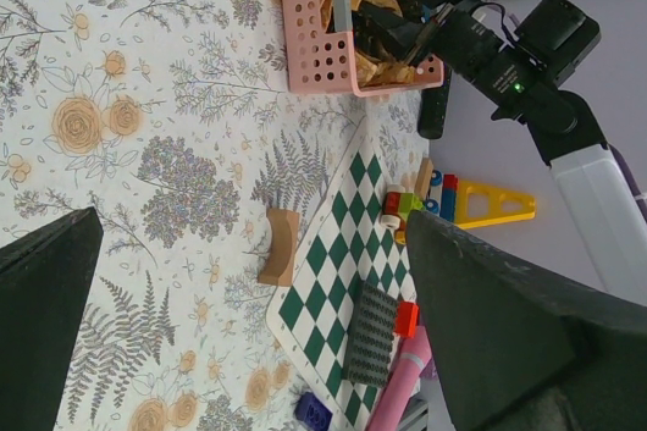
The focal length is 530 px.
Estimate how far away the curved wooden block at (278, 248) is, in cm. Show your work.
Real size ≈ 7.5 cm
Opposite edges: (274, 285), (284, 210)
Size in pixels = √((284 − 274)² + (285 − 210)²) = 76 px
Distance from the camera = focal length × real size / size in pixels = 530 × 7.5 / 76 = 52.3 cm
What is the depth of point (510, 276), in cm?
9.3
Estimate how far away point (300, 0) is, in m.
0.546
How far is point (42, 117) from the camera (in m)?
0.338
